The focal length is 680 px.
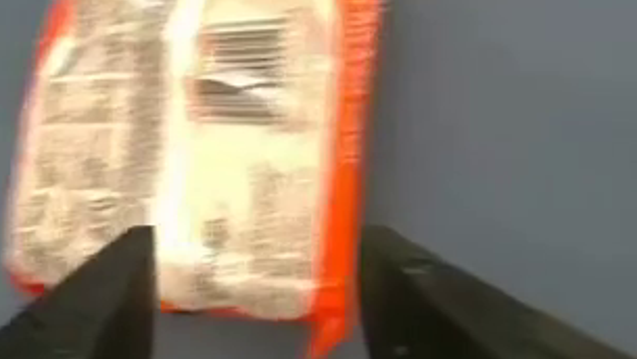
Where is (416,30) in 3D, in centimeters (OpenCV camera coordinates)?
(2.7, -4.3, 20.2)

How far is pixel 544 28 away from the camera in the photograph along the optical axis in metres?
0.192

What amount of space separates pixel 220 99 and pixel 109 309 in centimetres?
11.4

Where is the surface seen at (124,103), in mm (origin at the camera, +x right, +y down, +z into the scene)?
(-55, -22, 189)

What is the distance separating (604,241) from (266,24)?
0.100 meters

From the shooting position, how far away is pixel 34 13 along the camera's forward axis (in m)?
0.248

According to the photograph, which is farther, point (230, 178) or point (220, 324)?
point (220, 324)

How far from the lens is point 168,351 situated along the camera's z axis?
0.208 meters

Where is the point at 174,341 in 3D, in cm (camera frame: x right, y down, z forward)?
(-4.4, 4.9, 20.8)

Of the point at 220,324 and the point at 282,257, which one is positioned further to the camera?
the point at 220,324

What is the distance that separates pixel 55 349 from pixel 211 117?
122mm

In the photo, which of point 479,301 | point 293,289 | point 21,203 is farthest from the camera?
point 21,203

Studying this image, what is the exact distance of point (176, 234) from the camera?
0.177 meters

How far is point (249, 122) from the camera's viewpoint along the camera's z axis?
17.9 cm

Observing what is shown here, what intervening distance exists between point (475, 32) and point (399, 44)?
0.021 meters

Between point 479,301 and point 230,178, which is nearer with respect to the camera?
point 479,301

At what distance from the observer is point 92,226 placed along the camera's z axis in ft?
0.605

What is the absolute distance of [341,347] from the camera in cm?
19.3

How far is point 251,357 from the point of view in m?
0.200

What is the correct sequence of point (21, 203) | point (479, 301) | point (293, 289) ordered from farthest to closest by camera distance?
1. point (21, 203)
2. point (293, 289)
3. point (479, 301)

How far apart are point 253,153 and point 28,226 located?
0.072 m

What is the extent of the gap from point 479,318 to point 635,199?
0.115 meters

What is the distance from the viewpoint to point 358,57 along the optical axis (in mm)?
180
